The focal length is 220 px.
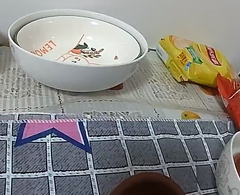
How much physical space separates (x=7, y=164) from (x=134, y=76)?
0.245 meters

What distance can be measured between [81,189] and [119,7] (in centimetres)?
33.8

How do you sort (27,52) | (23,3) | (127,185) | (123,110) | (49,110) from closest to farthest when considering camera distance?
1. (127,185)
2. (27,52)
3. (49,110)
4. (123,110)
5. (23,3)

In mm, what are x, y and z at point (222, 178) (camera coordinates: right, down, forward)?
(113, 80, 212)

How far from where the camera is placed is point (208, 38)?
20.21 inches

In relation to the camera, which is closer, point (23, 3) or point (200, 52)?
point (23, 3)

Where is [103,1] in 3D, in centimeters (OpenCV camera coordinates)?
(-2.5, -18.0, 38.8)

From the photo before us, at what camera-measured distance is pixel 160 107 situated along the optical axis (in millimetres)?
311

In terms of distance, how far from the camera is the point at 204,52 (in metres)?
0.426

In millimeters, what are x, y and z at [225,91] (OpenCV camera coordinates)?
(180, -20, 352)

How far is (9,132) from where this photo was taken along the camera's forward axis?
206 mm

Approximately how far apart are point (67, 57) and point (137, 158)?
193mm

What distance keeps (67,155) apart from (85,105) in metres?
0.074

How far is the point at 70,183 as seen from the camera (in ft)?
0.641

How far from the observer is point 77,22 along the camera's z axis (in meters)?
0.372

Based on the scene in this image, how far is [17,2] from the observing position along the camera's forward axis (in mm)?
332

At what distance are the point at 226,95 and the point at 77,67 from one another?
25.1 centimetres

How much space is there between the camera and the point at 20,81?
0.293 m

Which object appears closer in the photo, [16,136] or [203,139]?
[16,136]

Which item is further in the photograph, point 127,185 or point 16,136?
point 16,136

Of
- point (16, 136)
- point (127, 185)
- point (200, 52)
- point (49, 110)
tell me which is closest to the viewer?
point (127, 185)

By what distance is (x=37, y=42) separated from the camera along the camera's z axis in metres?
0.331

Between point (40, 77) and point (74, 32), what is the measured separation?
15.1cm
